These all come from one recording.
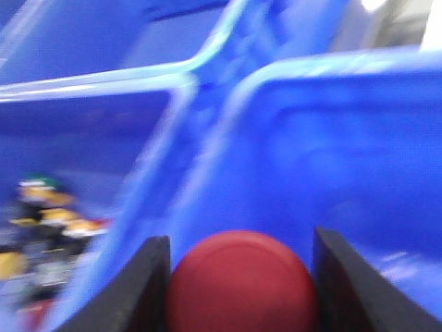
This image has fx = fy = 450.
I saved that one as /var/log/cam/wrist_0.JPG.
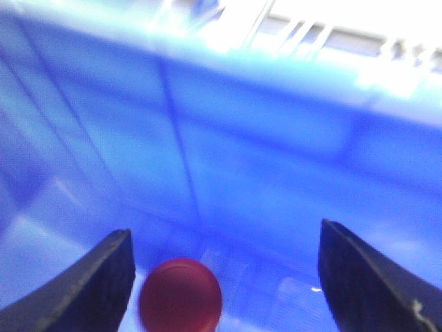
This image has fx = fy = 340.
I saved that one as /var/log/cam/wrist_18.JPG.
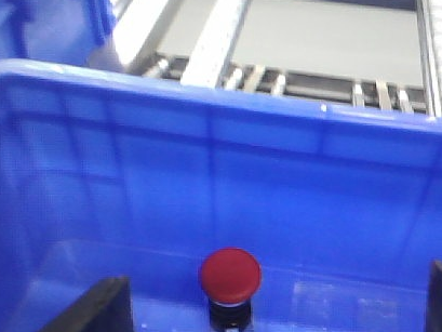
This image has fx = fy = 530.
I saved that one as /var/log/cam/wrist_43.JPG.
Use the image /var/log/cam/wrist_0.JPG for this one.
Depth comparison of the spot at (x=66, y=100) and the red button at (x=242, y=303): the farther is the spot at (x=66, y=100).
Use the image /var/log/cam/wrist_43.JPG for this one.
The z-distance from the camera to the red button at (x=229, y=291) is 32.4 centimetres.
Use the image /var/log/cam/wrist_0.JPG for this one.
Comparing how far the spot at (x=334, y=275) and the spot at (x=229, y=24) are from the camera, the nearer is the spot at (x=334, y=275).
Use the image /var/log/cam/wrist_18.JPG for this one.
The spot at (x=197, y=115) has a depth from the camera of 14.4 centimetres.
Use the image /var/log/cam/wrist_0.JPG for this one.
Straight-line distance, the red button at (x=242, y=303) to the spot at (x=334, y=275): 2.4 centimetres.
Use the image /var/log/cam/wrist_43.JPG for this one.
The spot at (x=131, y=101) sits 32.9 centimetres from the camera.
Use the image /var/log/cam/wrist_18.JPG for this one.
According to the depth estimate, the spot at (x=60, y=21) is 13.6 centimetres from the camera.
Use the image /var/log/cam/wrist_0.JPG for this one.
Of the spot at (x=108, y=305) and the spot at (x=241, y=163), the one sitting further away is the spot at (x=241, y=163).
